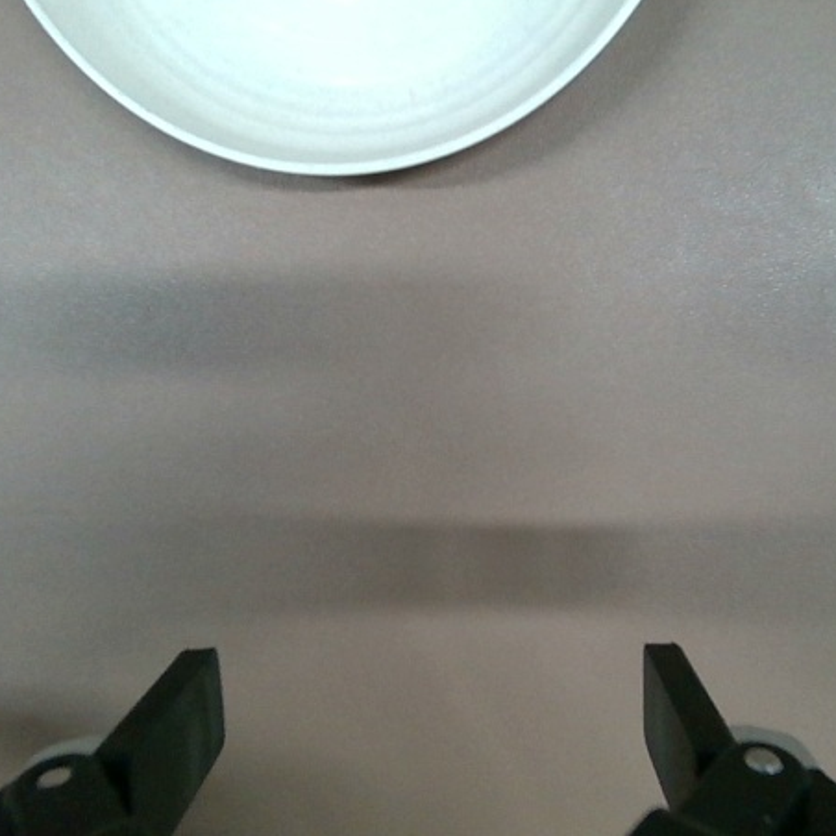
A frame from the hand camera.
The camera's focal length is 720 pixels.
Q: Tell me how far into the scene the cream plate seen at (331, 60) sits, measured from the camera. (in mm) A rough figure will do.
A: The camera is 207 mm from the cream plate seen at (331, 60).
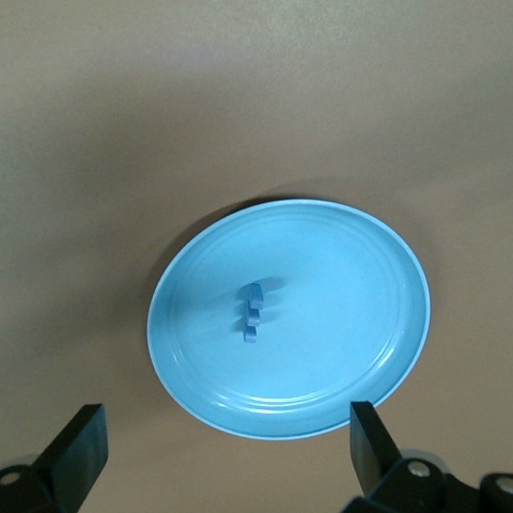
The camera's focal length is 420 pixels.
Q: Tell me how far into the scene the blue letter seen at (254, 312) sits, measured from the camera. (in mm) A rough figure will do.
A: The camera is 282 mm from the blue letter seen at (254, 312).
